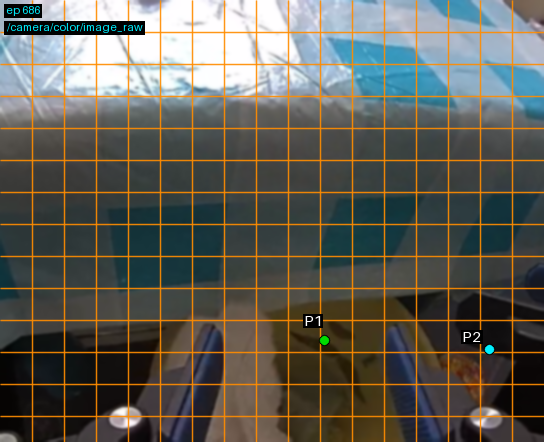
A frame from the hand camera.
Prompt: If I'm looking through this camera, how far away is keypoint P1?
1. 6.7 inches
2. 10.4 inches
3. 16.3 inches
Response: 3

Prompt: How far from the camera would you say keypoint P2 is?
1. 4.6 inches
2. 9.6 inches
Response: 1

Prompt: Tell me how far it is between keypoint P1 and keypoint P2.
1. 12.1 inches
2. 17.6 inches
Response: 1

